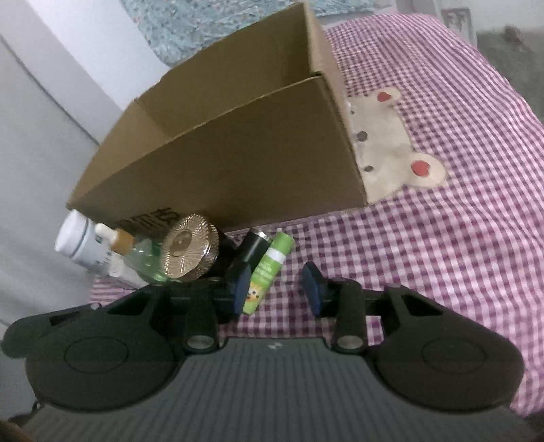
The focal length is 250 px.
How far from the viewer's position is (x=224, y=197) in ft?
0.653

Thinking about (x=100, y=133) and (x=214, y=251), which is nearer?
(x=214, y=251)

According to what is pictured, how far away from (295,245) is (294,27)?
0.272m

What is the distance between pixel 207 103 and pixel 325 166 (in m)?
0.301

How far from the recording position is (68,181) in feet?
2.989

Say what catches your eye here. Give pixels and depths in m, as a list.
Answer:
- box (238, 163): 0.162 m
- green tube (269, 272): 0.181 m

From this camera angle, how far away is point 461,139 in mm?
177

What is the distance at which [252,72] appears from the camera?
324 millimetres

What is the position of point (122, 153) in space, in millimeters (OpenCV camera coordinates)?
(-268, -101, 363)

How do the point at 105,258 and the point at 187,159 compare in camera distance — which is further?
the point at 105,258

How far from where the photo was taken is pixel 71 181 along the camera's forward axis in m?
0.929

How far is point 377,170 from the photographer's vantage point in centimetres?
20.5

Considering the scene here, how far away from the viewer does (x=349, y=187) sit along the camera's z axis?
0.561 ft

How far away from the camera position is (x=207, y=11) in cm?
106.0

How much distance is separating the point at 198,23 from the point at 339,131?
1.551 metres

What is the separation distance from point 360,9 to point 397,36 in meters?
1.130

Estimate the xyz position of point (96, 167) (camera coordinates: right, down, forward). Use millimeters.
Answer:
(-287, -71, 316)

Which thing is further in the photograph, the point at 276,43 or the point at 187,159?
the point at 276,43
